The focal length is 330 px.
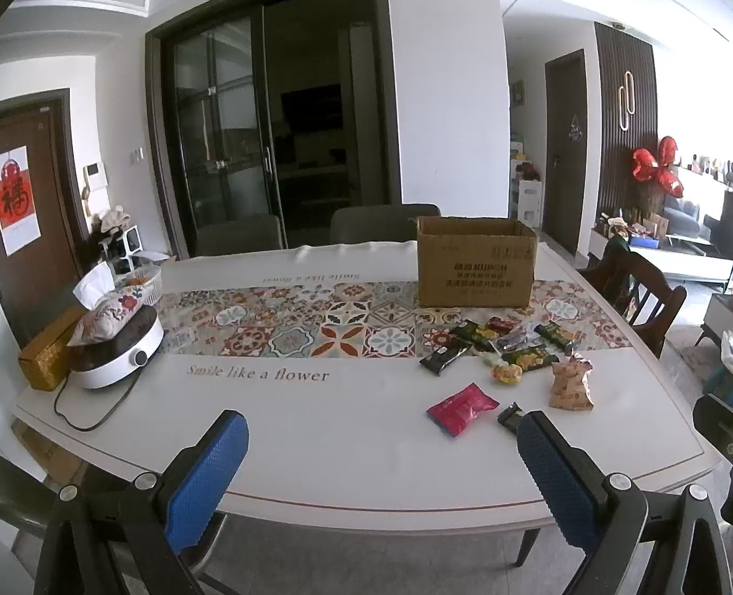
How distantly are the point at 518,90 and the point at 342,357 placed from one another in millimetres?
4691

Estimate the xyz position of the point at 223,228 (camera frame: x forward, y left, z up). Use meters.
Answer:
(1.125, 0.538, 0.266)

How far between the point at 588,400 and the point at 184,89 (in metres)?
2.422

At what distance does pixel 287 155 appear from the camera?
71.68 inches

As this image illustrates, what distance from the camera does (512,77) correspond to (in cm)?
350.8

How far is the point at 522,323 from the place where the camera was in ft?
1.850

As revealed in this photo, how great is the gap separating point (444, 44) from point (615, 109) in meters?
1.713

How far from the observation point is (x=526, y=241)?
54.1 cm

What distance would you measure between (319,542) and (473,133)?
6.252 feet

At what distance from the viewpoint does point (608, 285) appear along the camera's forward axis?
815 millimetres

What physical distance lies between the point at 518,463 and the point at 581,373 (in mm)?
166

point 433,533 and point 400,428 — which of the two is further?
point 400,428

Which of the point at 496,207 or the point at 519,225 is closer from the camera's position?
the point at 519,225

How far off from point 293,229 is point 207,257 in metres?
0.960

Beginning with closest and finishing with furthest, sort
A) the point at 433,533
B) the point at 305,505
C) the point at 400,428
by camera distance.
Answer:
the point at 433,533, the point at 305,505, the point at 400,428

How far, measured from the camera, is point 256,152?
5.708 ft

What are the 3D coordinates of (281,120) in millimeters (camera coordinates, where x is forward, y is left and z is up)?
(1707, 516, 1071)

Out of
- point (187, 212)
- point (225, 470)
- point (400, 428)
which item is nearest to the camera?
point (225, 470)

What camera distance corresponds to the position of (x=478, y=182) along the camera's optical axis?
5.251 ft

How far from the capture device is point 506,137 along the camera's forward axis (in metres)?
1.462

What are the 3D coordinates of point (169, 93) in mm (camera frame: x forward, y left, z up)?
(1533, 1301, 1364)

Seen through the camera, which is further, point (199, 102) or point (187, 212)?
point (187, 212)

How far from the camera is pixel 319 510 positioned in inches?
11.29
